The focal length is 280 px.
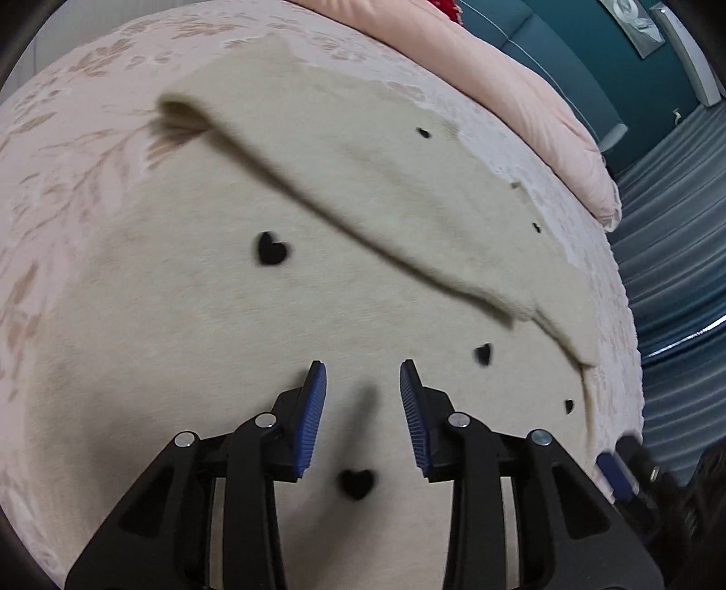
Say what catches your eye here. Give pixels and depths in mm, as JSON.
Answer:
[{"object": "folded sleeve", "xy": [363, 181], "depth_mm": 193}]

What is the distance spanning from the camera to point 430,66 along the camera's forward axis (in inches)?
21.61

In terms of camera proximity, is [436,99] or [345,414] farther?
[436,99]

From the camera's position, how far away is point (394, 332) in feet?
0.507

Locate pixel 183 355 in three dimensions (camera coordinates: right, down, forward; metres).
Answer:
(-0.075, 0.025, 0.098)

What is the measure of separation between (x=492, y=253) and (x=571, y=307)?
0.180 m

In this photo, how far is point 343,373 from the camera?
131 millimetres

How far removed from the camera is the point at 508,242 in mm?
275

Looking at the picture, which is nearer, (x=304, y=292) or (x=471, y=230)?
(x=304, y=292)

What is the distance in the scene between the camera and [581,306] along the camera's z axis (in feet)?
1.060

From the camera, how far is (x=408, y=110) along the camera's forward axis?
299 millimetres

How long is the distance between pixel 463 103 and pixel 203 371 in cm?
73.1

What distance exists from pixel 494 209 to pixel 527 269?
0.081 meters

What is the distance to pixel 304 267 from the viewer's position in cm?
14.3

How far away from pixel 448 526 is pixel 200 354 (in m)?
0.163

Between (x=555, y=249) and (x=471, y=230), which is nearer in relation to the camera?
(x=471, y=230)

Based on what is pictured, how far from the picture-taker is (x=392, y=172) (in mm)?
218

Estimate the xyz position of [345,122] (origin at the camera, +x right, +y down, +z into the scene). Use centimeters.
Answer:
(-1.5, -15.7, 22.0)
